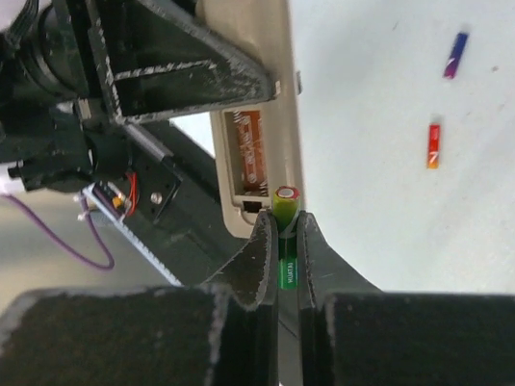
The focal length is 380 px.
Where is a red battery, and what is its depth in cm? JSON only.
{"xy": [435, 127], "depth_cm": 36.6}
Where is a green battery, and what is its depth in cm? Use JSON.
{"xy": [285, 202], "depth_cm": 13.1}
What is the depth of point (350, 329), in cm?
3.2
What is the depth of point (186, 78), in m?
0.183
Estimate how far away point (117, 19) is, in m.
0.188
